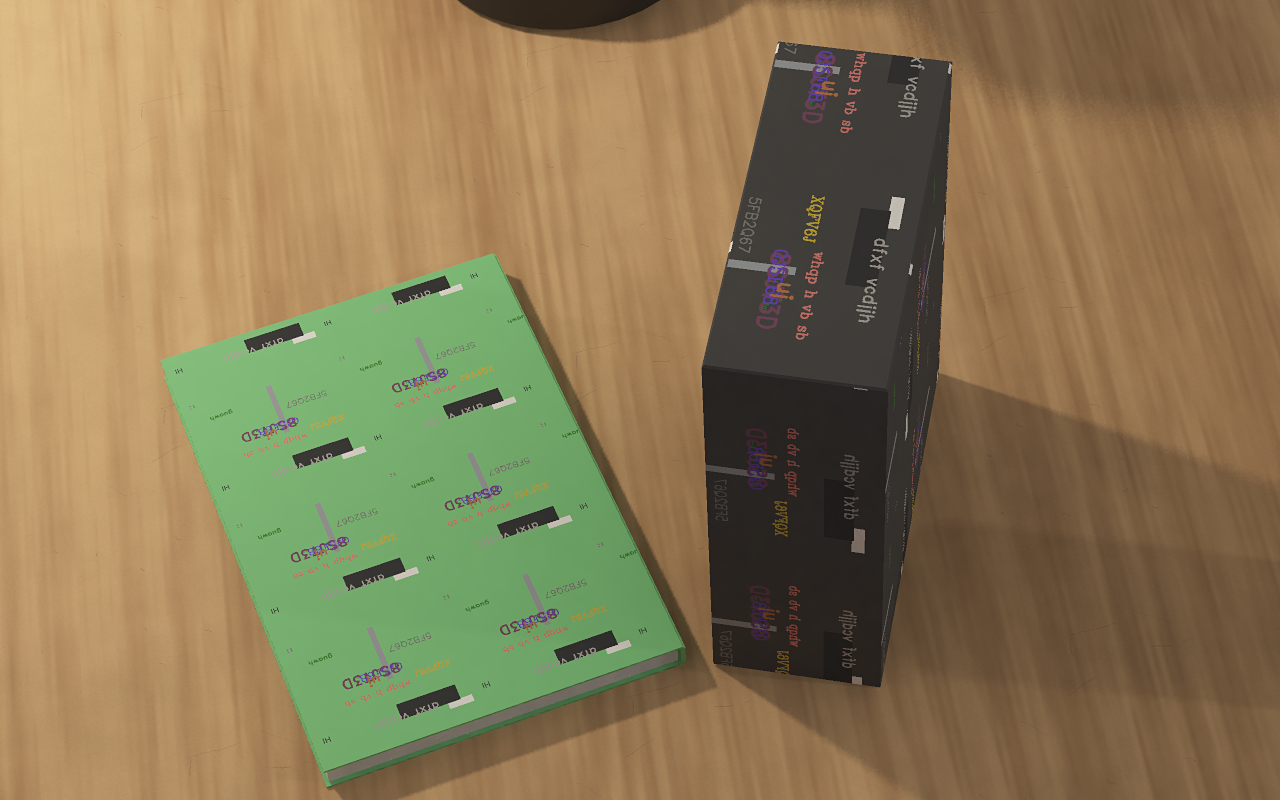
1. depth from camera for the surface at (1059, 536)
[cm] Roughly is fine.
Approximately 143cm.
2. Along the viewing direction, how far away is the box seen at (825, 361)? [cm] Roughly is fine.
About 125cm from the camera.
3. Judging by depth only, is the surface at (229, 314) nearer to the viewer than the surface at (825, 245)?
No.
4. Work out how far the box seen at (825, 361) is from the surface at (686, 658). [cm] Roughly is fine.
Looks like 19cm.
5. What is the Euclidean distance between the surface at (733, 193) and the book seen at (418, 519)? [cm] Roughly is fine.
It's about 22cm.
